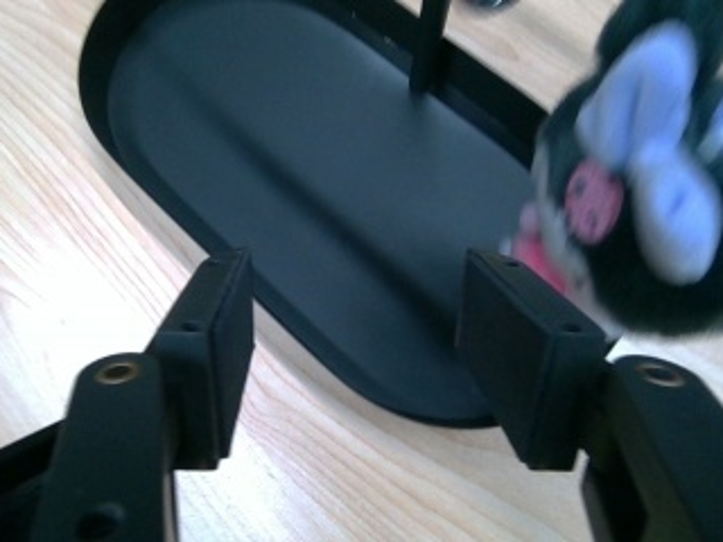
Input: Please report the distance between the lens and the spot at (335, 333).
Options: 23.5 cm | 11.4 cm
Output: 23.5 cm
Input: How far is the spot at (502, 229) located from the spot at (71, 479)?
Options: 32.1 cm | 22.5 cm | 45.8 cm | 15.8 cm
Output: 22.5 cm
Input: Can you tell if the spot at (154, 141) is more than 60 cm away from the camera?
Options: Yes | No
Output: No
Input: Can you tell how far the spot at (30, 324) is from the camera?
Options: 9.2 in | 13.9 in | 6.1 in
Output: 9.2 in
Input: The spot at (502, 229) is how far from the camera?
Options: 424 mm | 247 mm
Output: 247 mm
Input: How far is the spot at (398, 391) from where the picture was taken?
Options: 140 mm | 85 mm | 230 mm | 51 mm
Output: 230 mm
